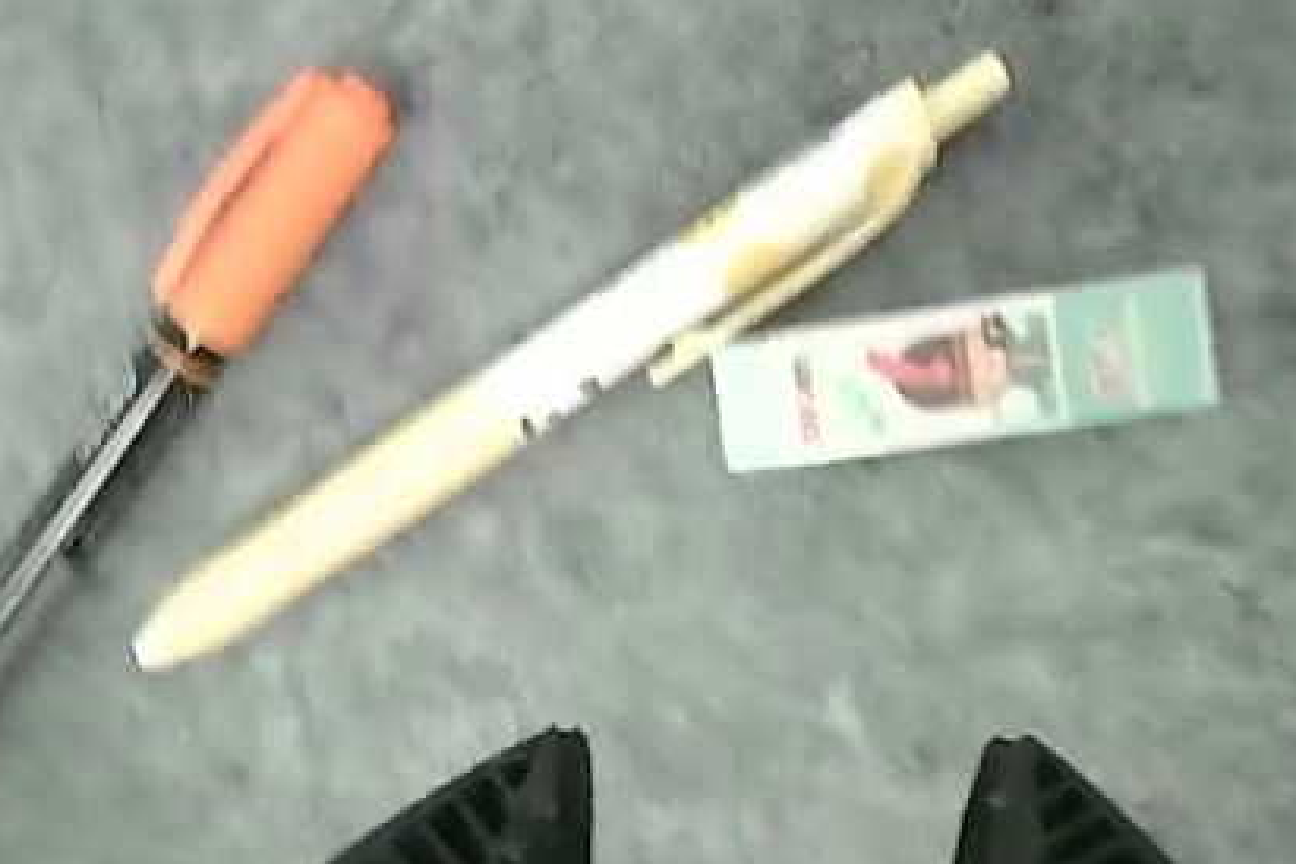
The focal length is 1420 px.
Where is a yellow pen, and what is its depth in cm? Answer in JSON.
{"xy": [550, 370], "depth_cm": 19.0}
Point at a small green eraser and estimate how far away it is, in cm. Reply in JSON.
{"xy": [963, 364], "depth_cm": 17.3}
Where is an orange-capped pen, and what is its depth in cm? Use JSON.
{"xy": [99, 515], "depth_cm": 20.9}
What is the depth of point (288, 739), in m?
0.211
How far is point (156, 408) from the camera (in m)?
0.202
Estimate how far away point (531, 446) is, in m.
0.200
